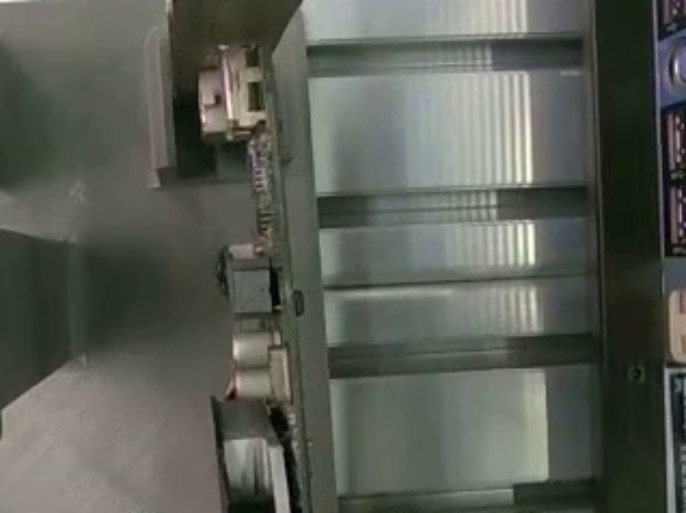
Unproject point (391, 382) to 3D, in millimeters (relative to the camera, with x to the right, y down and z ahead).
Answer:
(13, 34, 229)

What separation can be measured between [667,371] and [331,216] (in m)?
0.093

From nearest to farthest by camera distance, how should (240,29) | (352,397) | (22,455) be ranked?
(240,29) < (22,455) < (352,397)

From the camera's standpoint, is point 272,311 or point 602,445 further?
point 602,445

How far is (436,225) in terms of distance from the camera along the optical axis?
0.231 m

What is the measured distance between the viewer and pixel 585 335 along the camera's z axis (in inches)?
9.33

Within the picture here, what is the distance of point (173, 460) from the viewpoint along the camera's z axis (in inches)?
8.44

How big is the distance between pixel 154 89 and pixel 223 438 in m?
0.077

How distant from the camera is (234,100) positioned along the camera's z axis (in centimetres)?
13.8

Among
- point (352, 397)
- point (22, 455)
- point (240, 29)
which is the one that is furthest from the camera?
point (352, 397)

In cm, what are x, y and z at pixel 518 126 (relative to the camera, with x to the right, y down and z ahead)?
(4.6, -3.4, 23.4)

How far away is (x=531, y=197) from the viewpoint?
0.236 meters

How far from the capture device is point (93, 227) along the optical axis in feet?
0.692

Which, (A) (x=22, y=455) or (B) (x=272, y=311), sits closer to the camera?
(B) (x=272, y=311)

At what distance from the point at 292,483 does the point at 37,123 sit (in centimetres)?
12.0

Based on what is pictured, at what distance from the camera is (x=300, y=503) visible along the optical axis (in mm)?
141

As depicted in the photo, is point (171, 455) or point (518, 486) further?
point (518, 486)

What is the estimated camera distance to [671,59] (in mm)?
214

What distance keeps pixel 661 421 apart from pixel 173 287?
5.00 inches

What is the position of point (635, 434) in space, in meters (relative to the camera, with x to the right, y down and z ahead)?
(0.073, 0.045, 0.222)

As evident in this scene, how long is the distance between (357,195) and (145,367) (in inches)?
2.81

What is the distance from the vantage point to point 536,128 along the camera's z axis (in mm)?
235

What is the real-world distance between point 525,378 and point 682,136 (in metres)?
0.072
